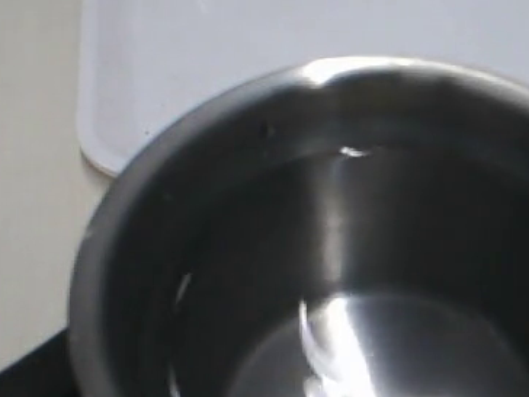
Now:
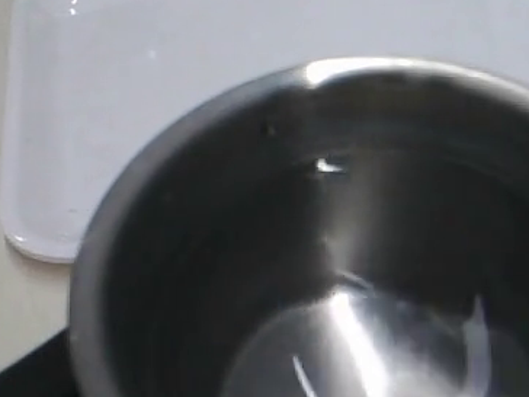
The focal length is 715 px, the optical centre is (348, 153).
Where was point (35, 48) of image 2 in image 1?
out of view
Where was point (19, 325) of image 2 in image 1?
hidden
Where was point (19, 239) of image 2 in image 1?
[96, 156]
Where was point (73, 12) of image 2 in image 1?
out of view
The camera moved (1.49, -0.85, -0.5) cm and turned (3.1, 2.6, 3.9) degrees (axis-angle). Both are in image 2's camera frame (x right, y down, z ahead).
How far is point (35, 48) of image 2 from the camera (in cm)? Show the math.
Match in image 1: out of view, so can't triangulate
Depth ≈ 32.4 cm
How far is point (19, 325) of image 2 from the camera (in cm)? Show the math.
Match in image 1: hidden, so can't triangulate
Depth ≈ 22.1 cm
